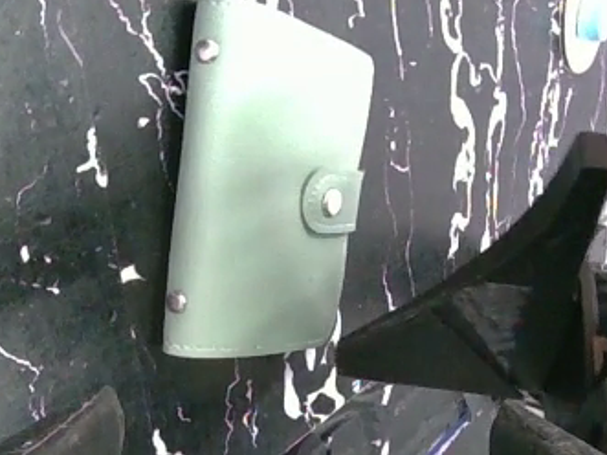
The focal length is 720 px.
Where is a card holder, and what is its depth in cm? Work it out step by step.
Pixel: (279, 92)
Opposite edges: (251, 355), (287, 15)
Apparent size = √((287 - 251)² + (355 - 15)²) = 342 px
True size ≈ 10.5 cm
Depth = focal length × true size / apparent size = 720 × 10.5 / 342 = 22.1 cm
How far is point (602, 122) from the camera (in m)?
0.536
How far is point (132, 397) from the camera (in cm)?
21.7
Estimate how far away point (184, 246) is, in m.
0.209
